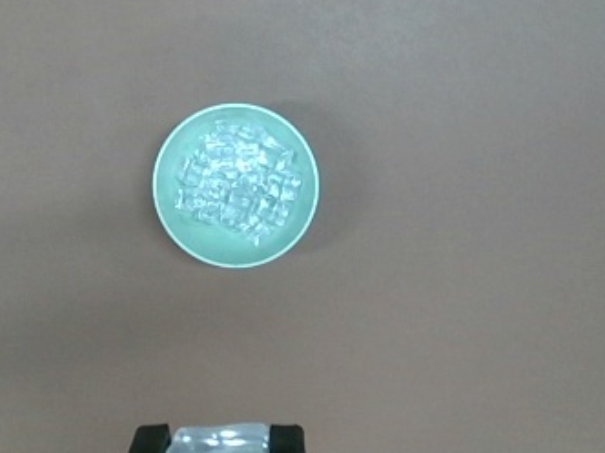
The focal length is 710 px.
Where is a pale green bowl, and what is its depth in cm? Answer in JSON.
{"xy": [174, 208], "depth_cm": 59.4}
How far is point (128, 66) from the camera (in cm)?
60.7
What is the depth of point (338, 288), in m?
0.64
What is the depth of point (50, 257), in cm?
63.4
